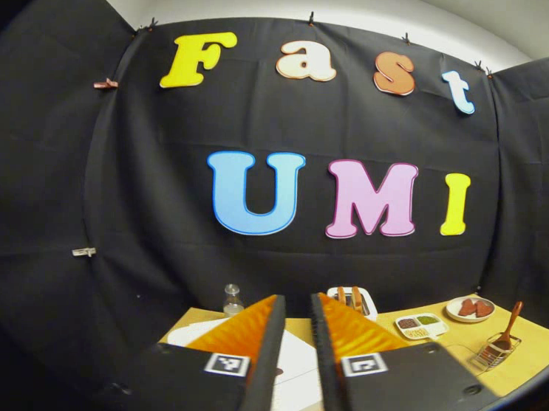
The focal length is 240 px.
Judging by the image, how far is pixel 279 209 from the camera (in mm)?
782

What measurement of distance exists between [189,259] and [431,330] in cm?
84.6

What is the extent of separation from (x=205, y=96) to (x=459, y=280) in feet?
4.64

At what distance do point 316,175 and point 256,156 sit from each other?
0.709 ft

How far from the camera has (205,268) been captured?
78.4 cm

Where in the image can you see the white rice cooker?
(293, 367)

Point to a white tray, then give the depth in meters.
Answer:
[353, 298], 0.536 meters

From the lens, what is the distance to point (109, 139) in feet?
2.40

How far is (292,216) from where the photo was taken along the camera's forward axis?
2.573 feet

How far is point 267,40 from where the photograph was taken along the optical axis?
738 mm

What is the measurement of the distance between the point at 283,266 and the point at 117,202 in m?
0.67

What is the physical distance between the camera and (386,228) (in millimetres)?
786

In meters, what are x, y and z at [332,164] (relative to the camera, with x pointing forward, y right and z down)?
(0.775, 0.196, -0.159)

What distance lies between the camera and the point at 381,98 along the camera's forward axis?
0.76 m

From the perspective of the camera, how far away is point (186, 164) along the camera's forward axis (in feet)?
2.51

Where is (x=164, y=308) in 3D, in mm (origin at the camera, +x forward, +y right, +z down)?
(789, -444, 474)
